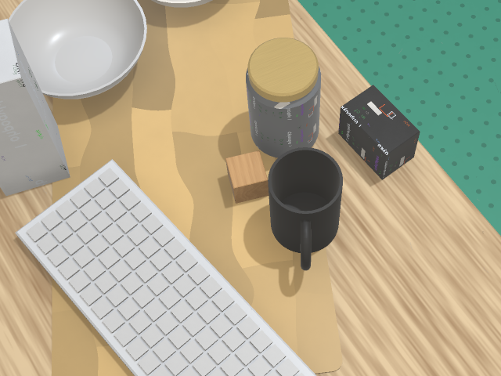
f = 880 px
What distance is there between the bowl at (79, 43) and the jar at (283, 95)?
31.5 cm
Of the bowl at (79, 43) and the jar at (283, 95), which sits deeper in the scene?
The bowl
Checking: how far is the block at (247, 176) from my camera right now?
91.6 cm
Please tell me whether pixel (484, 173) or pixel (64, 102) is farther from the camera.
Pixel (484, 173)
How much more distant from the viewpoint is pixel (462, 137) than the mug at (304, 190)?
79.7 cm
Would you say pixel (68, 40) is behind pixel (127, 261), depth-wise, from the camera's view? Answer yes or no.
Yes
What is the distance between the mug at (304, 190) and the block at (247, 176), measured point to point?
6.6 cm
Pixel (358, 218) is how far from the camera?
93.1 cm
